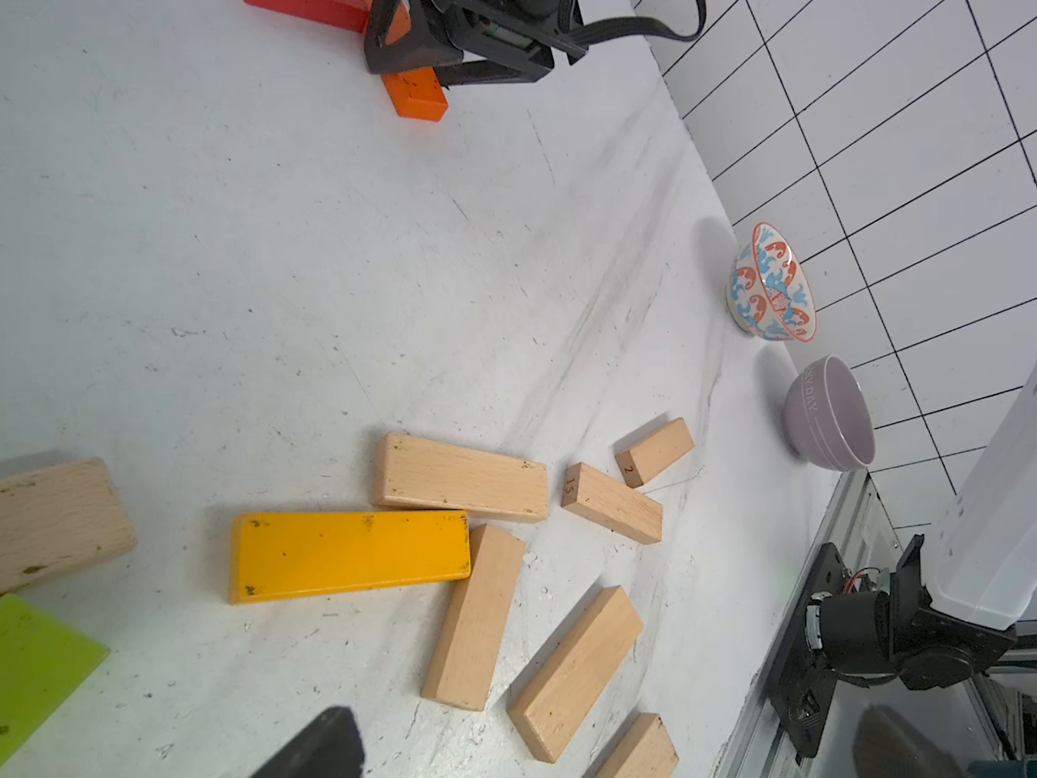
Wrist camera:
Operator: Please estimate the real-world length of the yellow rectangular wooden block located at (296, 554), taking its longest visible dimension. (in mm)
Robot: That's around 91 mm.
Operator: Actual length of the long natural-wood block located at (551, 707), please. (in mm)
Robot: Around 91 mm long.
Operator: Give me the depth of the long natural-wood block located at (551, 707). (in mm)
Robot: Around 250 mm.
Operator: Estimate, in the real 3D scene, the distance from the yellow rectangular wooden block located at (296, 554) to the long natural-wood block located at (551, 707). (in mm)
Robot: Looks like 135 mm.
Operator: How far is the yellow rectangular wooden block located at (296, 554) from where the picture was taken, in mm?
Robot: 192 mm.
